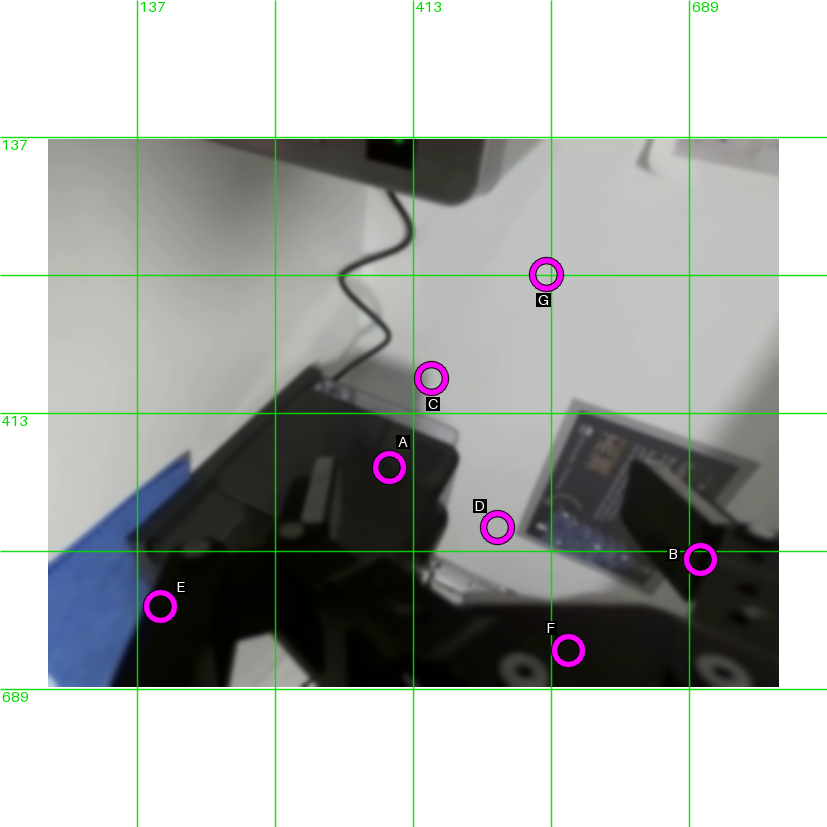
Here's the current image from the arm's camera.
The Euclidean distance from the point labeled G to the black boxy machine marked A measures 31 cm.
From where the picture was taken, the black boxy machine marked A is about 67 cm away.
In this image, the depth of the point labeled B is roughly 13 cm.
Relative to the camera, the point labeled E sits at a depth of 9 cm.
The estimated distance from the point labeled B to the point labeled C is 75 cm.
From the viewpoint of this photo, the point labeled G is 70 cm away.
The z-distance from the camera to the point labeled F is 9 cm.
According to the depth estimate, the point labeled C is 88 cm from the camera.
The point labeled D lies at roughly 104 cm from the camera.
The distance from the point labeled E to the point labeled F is 7 cm.
